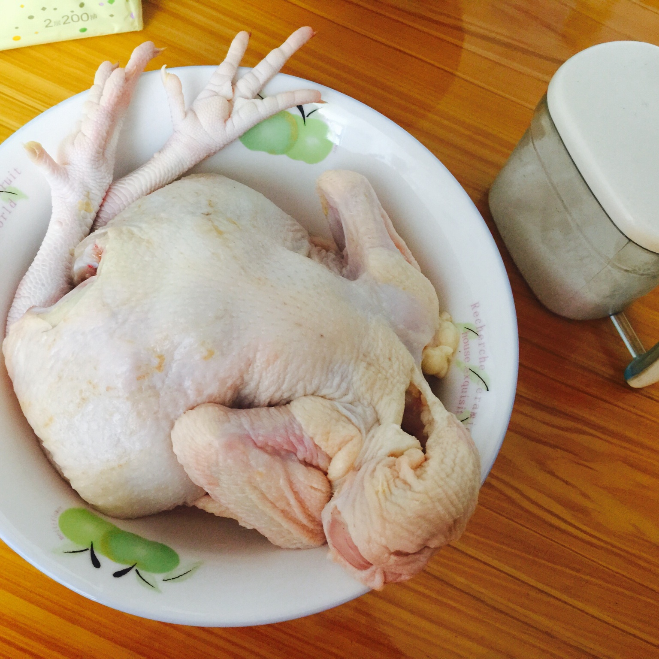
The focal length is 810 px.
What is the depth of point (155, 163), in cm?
34.9
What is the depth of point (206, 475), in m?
0.287
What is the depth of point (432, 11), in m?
0.439
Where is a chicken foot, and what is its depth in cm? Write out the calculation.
Location: (78, 180)
Endpoints: (8, 326), (147, 41)
Apparent size = √((147 − 8)² + (326 − 41)²) = 317 px
Physical size ≈ 13.0 cm
Depth = focal length × physical size / apparent size = 810 × 13.0 / 317 = 33.2 cm
